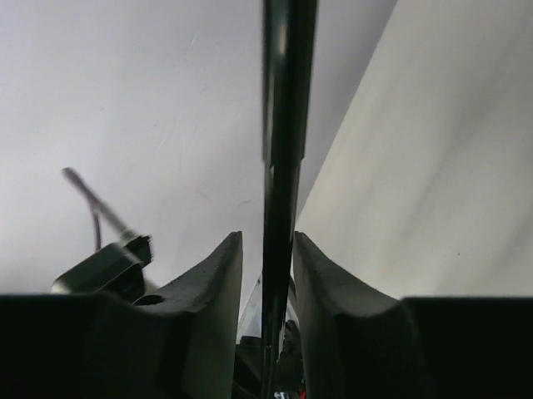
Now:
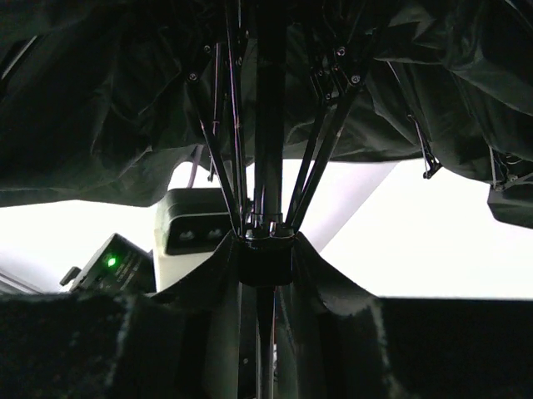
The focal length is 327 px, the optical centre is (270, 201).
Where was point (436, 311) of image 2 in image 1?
on the gripper
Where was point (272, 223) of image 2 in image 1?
moved
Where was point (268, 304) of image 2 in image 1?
moved
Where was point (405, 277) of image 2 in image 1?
[385, 216]
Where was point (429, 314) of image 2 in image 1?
on the gripper
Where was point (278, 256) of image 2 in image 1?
moved
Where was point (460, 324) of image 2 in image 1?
on the gripper
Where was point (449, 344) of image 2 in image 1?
on the gripper
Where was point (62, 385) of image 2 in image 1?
on the gripper
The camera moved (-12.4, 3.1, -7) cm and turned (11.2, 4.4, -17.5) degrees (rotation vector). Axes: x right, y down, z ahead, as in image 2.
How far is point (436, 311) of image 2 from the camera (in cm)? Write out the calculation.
Same point in image 1: it moves with the camera, so can't triangulate
Depth by eye ≈ 3.7 cm
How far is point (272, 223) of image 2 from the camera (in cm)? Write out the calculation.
Same point in image 1: it moved, so can't triangulate
Depth by eye ≈ 12.8 cm
